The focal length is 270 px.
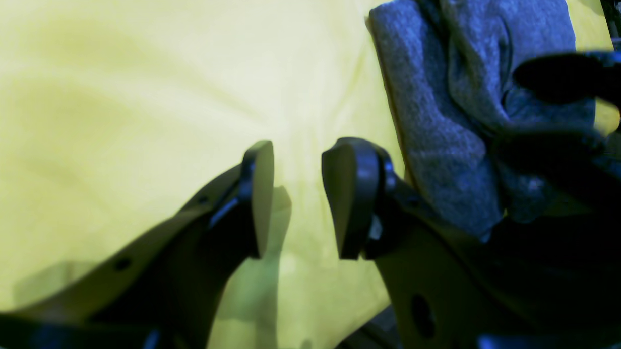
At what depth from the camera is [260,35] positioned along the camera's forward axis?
15.7cm

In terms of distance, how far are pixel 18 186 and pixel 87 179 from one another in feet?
0.075

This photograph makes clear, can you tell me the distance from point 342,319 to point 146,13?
0.206m

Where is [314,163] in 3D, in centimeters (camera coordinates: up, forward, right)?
(0.7, 17.2, 0.2)

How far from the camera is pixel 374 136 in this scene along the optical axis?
194 mm

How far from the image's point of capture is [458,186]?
0.614 ft

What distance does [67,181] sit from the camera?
11.8cm

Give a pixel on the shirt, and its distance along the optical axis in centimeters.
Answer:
[441,119], 18.2 centimeters

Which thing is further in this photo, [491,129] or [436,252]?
[491,129]

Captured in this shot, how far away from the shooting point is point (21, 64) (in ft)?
0.366

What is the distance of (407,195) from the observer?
8.8cm

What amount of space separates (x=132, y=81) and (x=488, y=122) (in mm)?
213

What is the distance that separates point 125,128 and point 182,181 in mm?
34

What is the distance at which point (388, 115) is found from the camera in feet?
0.658

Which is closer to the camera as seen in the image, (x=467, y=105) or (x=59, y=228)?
(x=59, y=228)

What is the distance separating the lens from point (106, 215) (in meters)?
0.124

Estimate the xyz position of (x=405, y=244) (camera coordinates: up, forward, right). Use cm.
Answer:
(-2.1, 8.2, 2.9)
